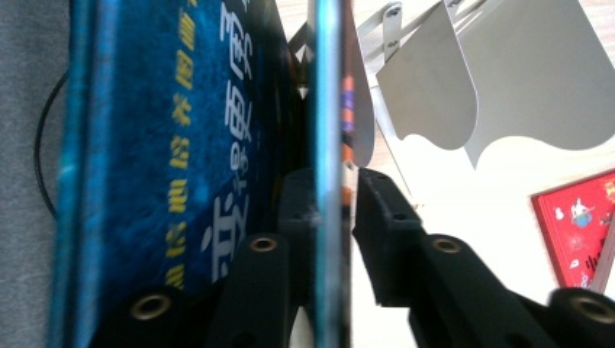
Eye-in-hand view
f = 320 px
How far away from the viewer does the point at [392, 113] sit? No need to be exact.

Somewhere near 0.33m.

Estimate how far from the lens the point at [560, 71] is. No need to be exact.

Looks like 0.23m.

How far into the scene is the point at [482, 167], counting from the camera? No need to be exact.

Its depth is about 0.37m.

